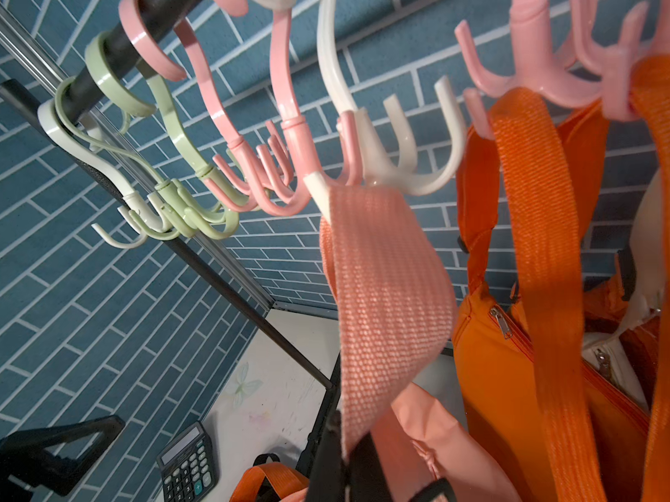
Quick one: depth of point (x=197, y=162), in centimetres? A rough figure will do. 22 cm.
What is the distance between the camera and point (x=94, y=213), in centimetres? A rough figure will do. 59 cm from the camera.
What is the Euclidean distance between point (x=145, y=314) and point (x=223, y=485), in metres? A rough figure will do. Roughly 0.39 m in a straight line.
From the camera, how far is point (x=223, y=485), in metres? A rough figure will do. It's about 0.57 m away.
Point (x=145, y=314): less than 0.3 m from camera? No.
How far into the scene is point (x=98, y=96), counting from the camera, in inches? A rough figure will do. Depth: 8 in.
